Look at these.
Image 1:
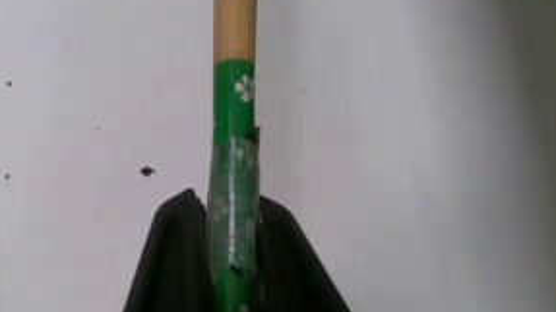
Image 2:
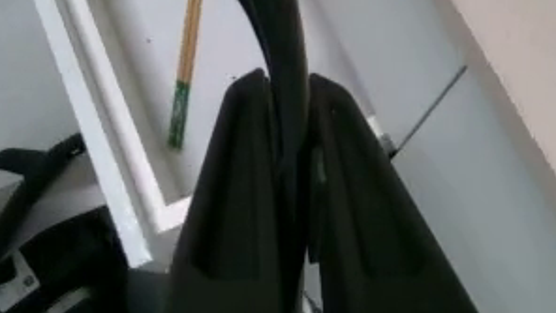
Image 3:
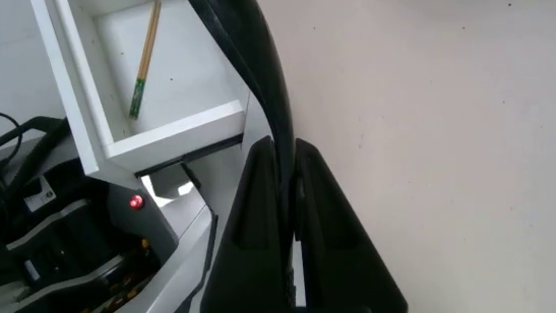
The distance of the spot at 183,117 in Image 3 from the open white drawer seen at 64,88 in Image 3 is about 0.208 meters.
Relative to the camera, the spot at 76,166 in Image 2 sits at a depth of 0.793 meters.
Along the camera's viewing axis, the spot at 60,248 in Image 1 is 0.199 meters out.
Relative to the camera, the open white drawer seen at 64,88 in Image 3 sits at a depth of 0.409 meters.
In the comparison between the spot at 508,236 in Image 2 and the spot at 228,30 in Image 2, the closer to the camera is the spot at 508,236 in Image 2.
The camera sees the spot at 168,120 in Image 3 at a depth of 0.585 meters.
